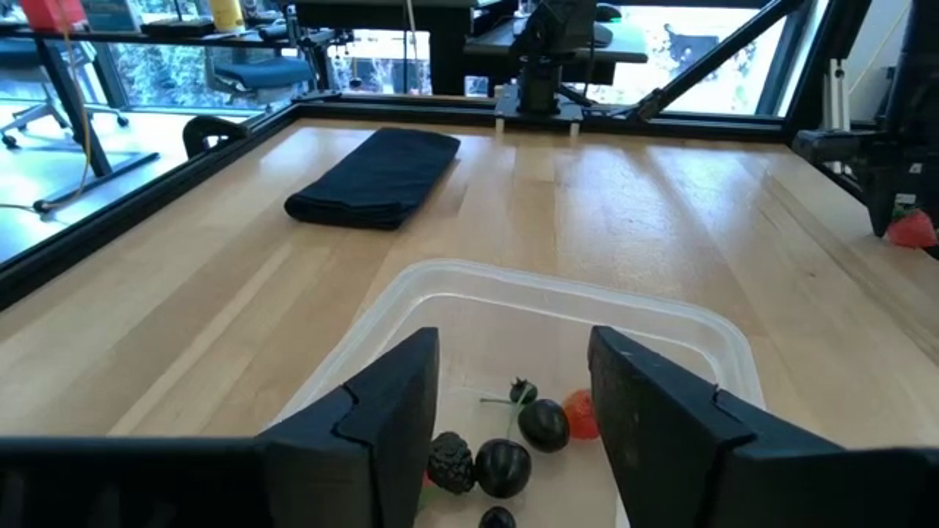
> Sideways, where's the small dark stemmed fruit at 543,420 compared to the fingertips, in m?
0.025 metres right
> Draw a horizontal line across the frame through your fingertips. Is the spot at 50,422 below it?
yes
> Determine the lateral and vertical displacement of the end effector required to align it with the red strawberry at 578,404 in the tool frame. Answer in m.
0.045 metres right; 0.098 metres down
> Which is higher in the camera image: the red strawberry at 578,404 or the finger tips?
the finger tips
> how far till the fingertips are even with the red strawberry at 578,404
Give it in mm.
roughly 115 millimetres
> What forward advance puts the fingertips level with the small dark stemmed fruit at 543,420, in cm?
roughly 10.2 centimetres
